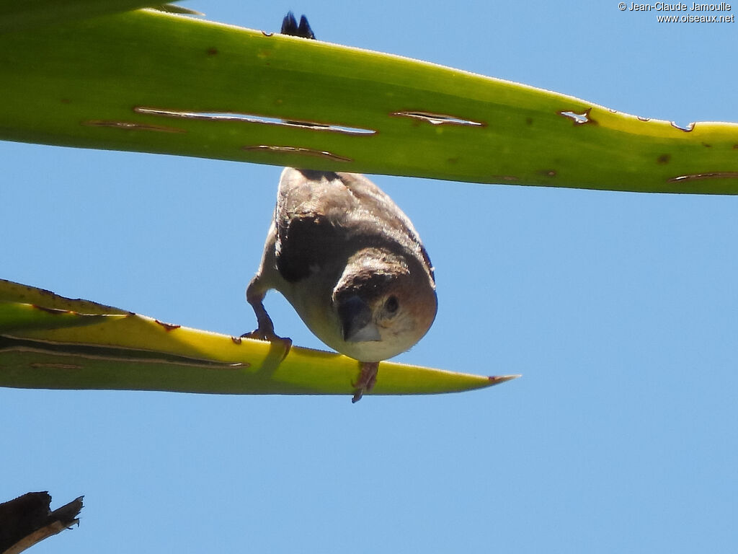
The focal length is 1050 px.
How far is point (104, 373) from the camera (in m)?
0.147
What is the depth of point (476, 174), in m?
0.140
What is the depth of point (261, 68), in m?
0.135
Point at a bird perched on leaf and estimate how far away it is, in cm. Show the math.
Location: (344, 265)
Edge pixels: (285, 19), (385, 359)
Size in the image = √((385 − 285)² + (359 − 19)²) = 354 px
Physical size ≈ 8.5 cm
Distance = focal length × physical size ÷ size in the image = 1050 × 8.5 ÷ 354 = 25.2 cm
